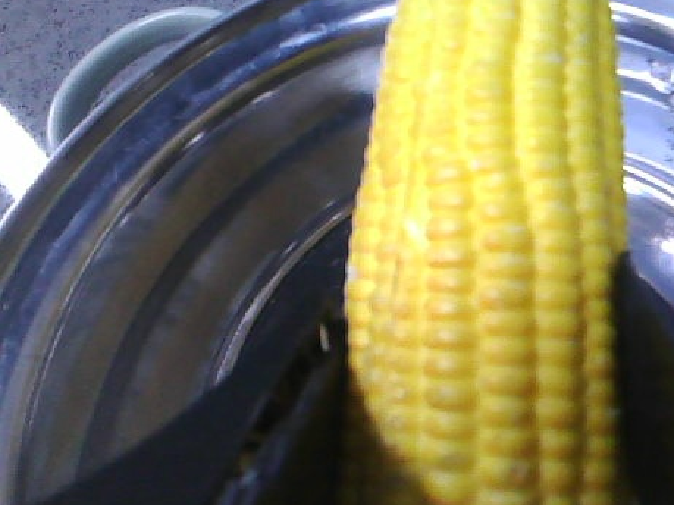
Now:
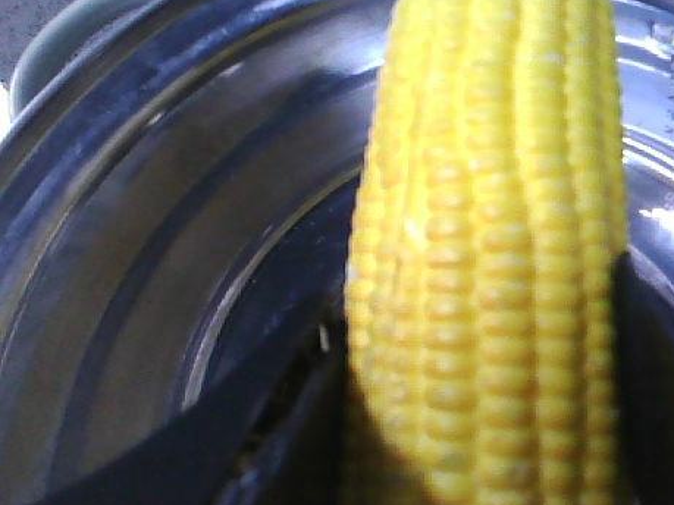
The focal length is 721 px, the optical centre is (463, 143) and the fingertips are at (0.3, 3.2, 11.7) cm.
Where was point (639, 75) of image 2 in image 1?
[640, 107]
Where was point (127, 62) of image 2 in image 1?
[161, 94]
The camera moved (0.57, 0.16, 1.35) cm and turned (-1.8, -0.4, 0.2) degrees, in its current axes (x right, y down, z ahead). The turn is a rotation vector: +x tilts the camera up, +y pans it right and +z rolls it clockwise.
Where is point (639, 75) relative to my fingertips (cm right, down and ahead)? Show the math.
Match in image 1: (640, 107)
Lens distortion: small
Without the rotation = (640, 107) rotated by (1.8, 0.4, -0.2) degrees = (646, 84)
Parallax in y = 84 - 75 = 9 px, too small to triangulate
Depth ≈ 18.7 cm
Right of the camera = (x - centre x) * depth / focal length = (639 - 463) * 18.7 / 721 = 4.6 cm
Down from the camera = (y - centre y) * depth / focal length = (75 - 143) * 18.7 / 721 = -1.8 cm
Offset = (right, down, depth) - fingertips = (4.6, -1.8, 18.7) - (0.3, 3.2, 11.7) = (4.3, -5.0, 7.0) cm
If I closed now, would that point be between the fingertips? no
